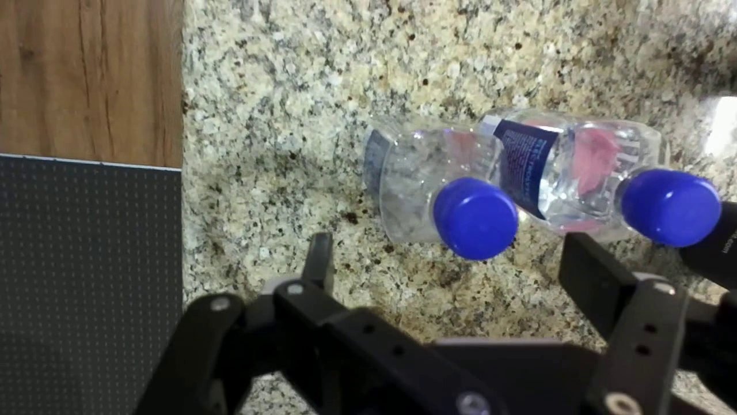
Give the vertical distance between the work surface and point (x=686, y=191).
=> 0.178 meters
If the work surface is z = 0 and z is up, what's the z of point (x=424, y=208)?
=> 0.147 meters
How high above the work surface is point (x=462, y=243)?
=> 0.178 meters
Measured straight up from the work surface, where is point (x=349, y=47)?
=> 0.000 meters
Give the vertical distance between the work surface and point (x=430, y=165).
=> 0.141 meters
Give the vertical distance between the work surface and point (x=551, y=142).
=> 0.120 meters
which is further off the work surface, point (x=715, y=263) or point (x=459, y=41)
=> point (x=715, y=263)
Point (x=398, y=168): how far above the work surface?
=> 0.134 meters
